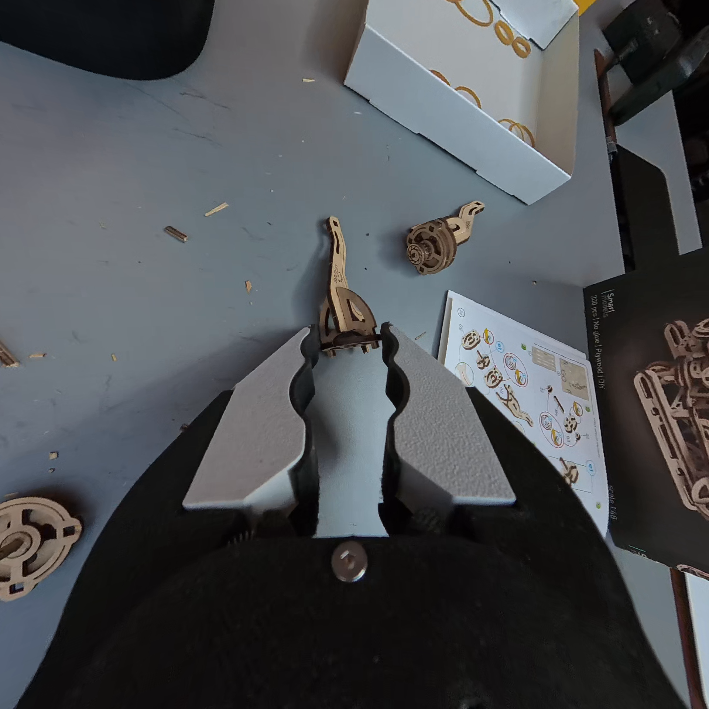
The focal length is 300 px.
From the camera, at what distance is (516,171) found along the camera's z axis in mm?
215

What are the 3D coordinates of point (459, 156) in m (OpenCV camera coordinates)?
(0.075, -0.143, 0.214)

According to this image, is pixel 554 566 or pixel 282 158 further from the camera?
pixel 282 158

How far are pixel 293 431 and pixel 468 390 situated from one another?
55mm

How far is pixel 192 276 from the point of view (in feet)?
0.452

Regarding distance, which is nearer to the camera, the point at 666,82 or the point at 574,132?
the point at 574,132

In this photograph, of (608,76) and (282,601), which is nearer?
(282,601)

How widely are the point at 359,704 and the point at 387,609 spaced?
10 millimetres

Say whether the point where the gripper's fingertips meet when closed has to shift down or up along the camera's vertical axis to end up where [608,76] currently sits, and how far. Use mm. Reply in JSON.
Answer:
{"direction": "up", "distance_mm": 299}

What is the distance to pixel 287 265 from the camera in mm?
156

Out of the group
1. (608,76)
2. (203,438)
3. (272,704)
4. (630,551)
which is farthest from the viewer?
(608,76)

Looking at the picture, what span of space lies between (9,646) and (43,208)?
0.157 meters

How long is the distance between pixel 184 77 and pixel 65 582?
0.740 feet

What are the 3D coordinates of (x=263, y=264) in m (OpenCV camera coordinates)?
(-0.046, -0.046, 0.152)

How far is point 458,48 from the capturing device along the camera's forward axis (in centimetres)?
23.7

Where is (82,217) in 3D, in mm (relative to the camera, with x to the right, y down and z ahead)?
(-114, -57, 124)

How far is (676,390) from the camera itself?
191mm

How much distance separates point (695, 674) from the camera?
0.233 m

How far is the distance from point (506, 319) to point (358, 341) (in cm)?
13.3

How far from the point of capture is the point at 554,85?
25.9 cm

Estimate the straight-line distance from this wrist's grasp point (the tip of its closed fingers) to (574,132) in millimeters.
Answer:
239

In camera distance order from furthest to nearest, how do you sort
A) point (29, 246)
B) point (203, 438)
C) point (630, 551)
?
1. point (630, 551)
2. point (29, 246)
3. point (203, 438)

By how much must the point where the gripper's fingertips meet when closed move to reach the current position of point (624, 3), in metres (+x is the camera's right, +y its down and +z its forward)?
(0.352, -0.443, 0.234)

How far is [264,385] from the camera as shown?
9.6 centimetres

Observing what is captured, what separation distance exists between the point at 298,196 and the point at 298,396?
122 millimetres

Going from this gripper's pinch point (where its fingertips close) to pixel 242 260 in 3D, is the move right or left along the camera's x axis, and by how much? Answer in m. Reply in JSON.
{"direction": "left", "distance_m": 0.054}

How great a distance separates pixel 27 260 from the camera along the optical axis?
0.379ft
